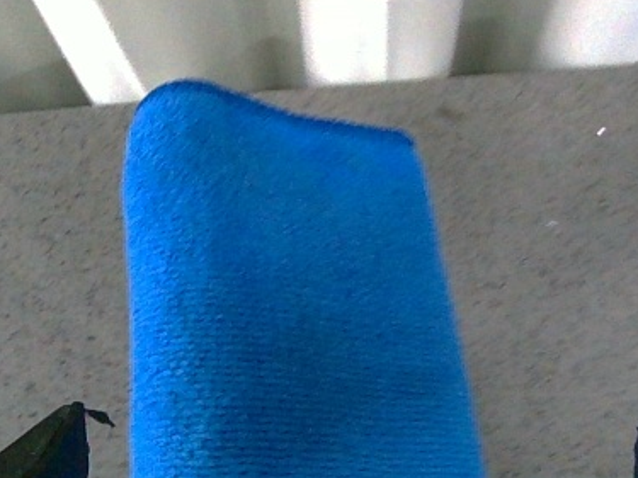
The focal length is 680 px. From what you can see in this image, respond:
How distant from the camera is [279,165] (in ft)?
0.735

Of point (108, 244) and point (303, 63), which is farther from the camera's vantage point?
point (303, 63)

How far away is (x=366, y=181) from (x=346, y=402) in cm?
8.3

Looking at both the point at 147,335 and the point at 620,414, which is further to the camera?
the point at 620,414

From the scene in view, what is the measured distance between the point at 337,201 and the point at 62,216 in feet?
0.715

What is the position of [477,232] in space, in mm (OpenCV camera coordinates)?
(84, -3, 367)

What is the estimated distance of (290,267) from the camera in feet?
0.670

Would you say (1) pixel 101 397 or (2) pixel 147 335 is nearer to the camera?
(2) pixel 147 335

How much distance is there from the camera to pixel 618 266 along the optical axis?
354mm

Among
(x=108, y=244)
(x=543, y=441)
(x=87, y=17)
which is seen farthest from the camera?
(x=108, y=244)

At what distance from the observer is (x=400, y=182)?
9.75 inches

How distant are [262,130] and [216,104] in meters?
0.017

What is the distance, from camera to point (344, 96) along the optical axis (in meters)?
0.417

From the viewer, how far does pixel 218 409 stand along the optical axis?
0.174 meters

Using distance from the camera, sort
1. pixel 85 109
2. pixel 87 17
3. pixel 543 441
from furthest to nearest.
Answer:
pixel 85 109 > pixel 87 17 > pixel 543 441

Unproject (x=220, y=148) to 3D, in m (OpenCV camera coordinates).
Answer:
(-0.031, -0.028, 0.214)

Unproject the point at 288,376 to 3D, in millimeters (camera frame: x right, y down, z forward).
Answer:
(-9, 38, 187)

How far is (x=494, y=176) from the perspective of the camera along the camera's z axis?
384 millimetres

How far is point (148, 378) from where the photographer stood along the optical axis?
0.589ft

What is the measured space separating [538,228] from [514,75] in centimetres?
10.5

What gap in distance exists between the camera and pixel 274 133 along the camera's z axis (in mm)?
231

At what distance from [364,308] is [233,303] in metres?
0.044

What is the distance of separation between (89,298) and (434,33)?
240mm
